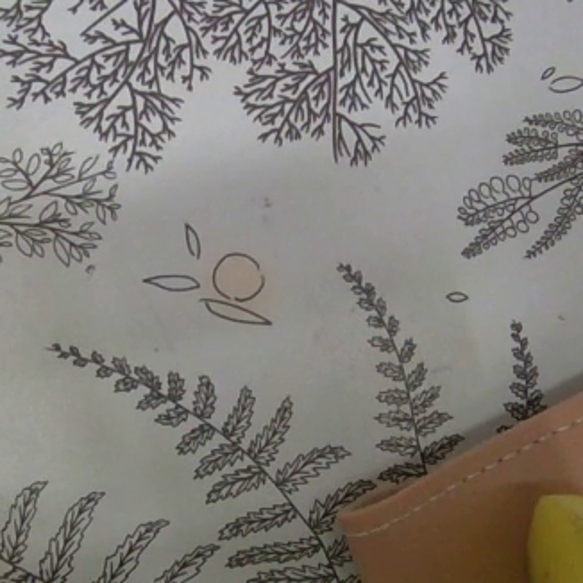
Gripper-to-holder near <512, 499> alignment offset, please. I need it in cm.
Translate 3.8 cm right and 0.2 cm up.

